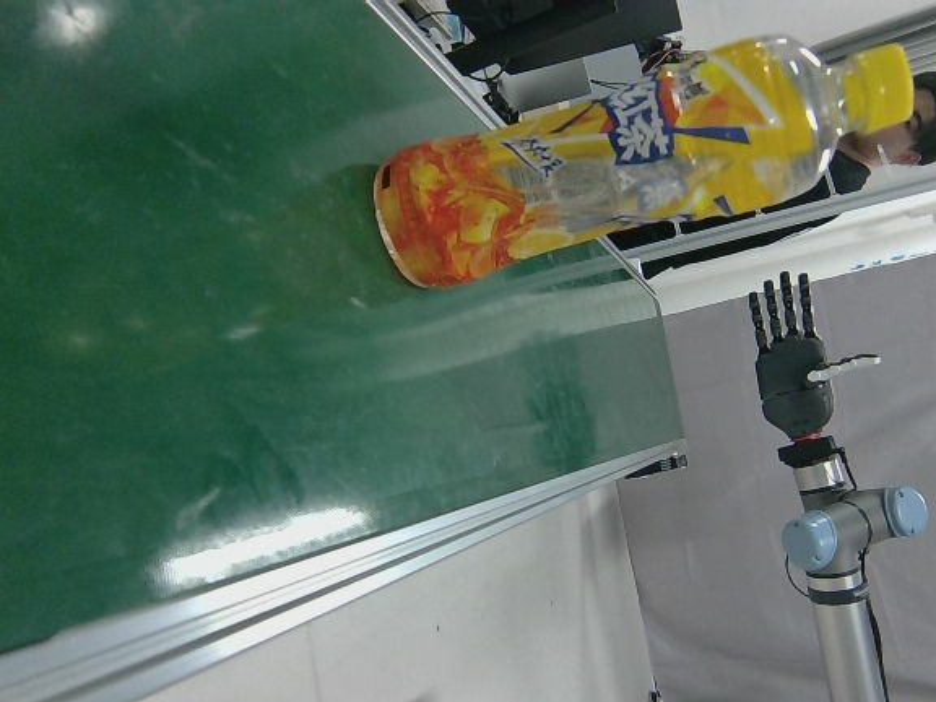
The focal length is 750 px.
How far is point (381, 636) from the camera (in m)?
0.651
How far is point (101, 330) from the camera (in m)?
0.170
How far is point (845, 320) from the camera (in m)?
1.544
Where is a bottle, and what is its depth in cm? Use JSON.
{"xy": [732, 130], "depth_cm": 29.5}
